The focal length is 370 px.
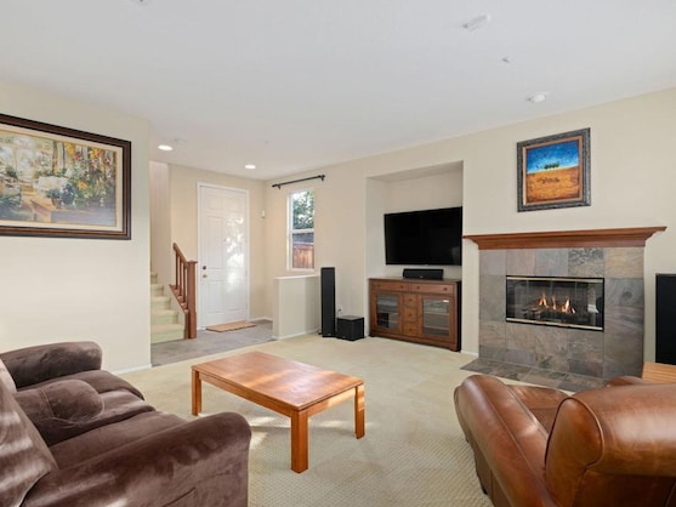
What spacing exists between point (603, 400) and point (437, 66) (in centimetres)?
279

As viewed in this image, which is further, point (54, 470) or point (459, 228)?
point (459, 228)

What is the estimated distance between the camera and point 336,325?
5680 mm

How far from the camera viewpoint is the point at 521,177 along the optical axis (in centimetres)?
424

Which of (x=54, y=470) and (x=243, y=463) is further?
(x=243, y=463)

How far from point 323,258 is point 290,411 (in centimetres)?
434

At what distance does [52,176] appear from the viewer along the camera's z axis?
3.44m

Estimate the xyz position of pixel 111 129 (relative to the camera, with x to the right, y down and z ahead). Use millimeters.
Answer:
(-2338, -1281, 3815)

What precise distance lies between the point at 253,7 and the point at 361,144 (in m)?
2.98

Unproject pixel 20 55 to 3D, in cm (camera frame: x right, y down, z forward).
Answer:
(-238, -148, 276)

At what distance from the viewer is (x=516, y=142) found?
4277 mm

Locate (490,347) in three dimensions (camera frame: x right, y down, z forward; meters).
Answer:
(1.81, 1.11, 4.46)

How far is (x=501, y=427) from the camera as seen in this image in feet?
4.33

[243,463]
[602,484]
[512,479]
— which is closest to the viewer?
[602,484]

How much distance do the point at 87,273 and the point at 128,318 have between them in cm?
62

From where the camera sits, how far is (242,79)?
3177 millimetres

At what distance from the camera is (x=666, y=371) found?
2.68m

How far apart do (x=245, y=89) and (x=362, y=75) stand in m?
1.06

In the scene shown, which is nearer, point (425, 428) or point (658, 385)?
point (658, 385)

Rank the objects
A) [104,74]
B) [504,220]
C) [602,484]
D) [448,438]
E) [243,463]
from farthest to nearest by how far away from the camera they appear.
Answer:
1. [504,220]
2. [104,74]
3. [448,438]
4. [243,463]
5. [602,484]

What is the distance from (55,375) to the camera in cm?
219

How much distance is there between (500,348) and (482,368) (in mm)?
445

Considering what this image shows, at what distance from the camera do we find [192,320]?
5585 mm
